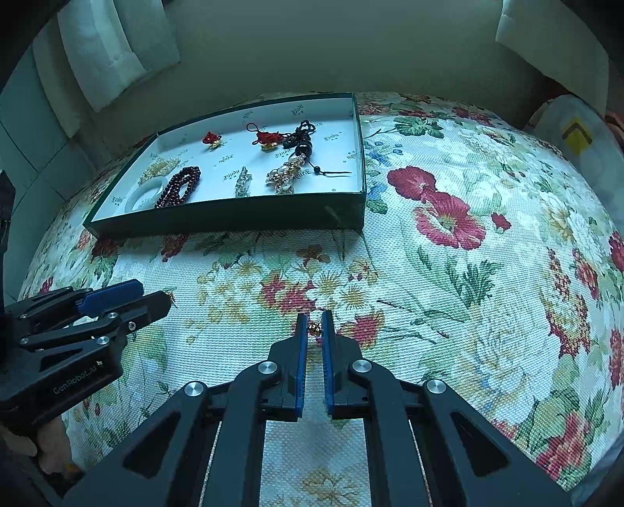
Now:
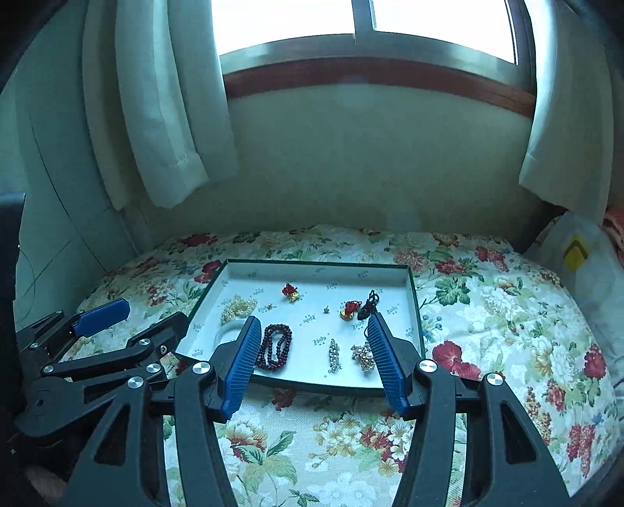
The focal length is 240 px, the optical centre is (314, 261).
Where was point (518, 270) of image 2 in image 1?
[508, 130]
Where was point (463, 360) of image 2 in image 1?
[439, 189]
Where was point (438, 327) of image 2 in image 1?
[396, 152]
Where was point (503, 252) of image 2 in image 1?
[488, 116]
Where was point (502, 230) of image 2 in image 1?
[488, 106]
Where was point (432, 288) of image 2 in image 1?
[390, 121]
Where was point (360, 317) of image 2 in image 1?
[286, 146]
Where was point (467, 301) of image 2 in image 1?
[439, 136]
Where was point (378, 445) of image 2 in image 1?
[288, 306]
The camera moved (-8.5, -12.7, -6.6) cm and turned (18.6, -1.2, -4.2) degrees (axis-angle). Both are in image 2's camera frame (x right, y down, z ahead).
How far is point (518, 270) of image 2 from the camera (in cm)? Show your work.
Same point in image 1: (508, 130)
Lens distortion: too large to triangulate
Depth ≈ 37.9 cm
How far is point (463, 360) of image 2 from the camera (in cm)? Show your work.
Same point in image 1: (439, 189)
Lens distortion: too large to triangulate
Depth ≈ 25.8 cm
